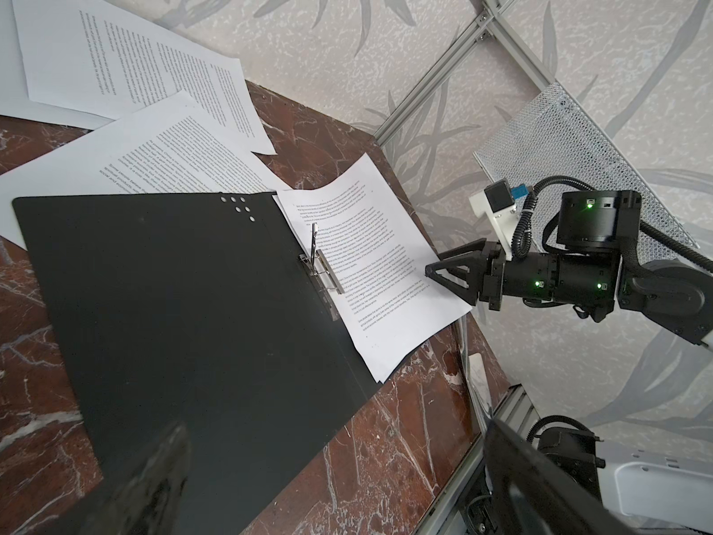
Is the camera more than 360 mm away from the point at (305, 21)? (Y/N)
Y
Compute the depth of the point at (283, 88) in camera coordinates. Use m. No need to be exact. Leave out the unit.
0.65
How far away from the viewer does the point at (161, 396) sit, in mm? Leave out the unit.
235
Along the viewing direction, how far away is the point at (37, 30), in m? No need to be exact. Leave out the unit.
0.31
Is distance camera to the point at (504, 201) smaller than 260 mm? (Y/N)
N
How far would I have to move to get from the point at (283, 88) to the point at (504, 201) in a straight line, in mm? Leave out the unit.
519
